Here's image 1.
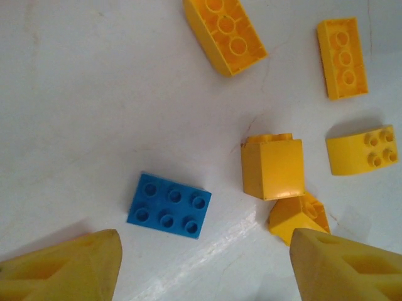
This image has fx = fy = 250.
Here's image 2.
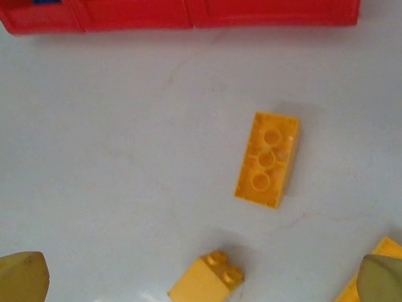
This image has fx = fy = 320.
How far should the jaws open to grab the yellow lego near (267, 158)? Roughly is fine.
3 centimeters
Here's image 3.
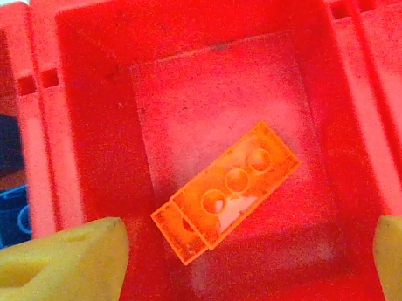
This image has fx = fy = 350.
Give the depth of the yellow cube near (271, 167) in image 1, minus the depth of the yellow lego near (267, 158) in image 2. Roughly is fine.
-6 centimeters
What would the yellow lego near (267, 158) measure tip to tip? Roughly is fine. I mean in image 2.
6 centimeters
